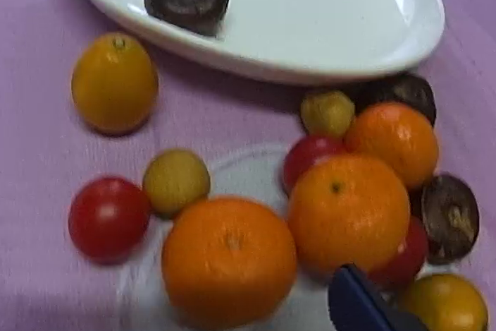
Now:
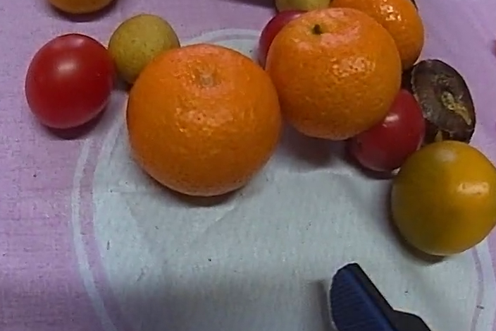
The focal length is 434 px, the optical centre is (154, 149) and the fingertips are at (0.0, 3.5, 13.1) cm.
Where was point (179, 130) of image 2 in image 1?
[208, 286]
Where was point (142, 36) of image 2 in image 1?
[175, 178]
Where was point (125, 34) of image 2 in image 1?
[159, 175]
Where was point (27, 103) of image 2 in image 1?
[70, 234]
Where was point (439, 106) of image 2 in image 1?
[445, 224]
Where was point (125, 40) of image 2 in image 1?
[159, 182]
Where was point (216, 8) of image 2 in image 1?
[244, 121]
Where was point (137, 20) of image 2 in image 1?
[170, 158]
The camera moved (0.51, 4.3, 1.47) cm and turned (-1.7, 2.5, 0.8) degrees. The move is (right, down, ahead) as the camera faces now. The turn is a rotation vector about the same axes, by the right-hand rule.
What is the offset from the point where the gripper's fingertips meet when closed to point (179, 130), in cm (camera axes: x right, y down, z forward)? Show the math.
In image 1: (208, 286)
Lens distortion: small
Without the rotation = (208, 286) rotated by (1.7, -2.5, -0.8) degrees = (190, 271)
Shift in y = 271 - 130 = 141 px
Pixels from centre = 271 - 149 = 122 px
Depth = (focal length * move down - pixels from centre * move ahead) / shift = (434 * 4.3 - 122 * 1.47) / 141 = (1866.2 - 179.34) / 141 = 1686.86 / 141 = 12.0 cm
Right of the camera = (x - centre x) * depth / focal length = (179 - 154) * 12.0 / 434 = 0.7 cm
Down from the camera = (y - centre y) * depth / focal length = (130 - 149) * 12.0 / 434 = -0.5 cm
Offset = (right, down, depth) - fingertips = (0.7, -0.5, 12.0) - (0.0, 3.5, 13.1) = (0.7, -4.0, -1.1) cm
Would closing now pinch that exact spot? no
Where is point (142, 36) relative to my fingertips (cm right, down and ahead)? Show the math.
In image 1: (175, 178)
Lens distortion: small
Without the rotation = (175, 178) rotated by (1.7, -2.5, -0.8) degrees = (156, 165)
Shift in y = 165 - 36 = 129 px
Pixels from centre = 165 - 149 = 16 px
Depth = (focal length * move down - pixels from centre * move ahead) / shift = (434 * 4.3 - 16 * 1.47) / 129 = (1866.2 - 23.52) / 129 = 1842.68 / 129 = 14.3 cm
Right of the camera = (x - centre x) * depth / focal length = (142 - 154) * 14.3 / 434 = -0.4 cm
Down from the camera = (y - centre y) * depth / focal length = (36 - 149) * 14.3 / 434 = -3.7 cm
Offset = (right, down, depth) - fingertips = (-0.4, -3.7, 14.3) - (0.0, 3.5, 13.1) = (-0.4, -7.2, 1.2) cm
Would closing now pinch that exact spot? no
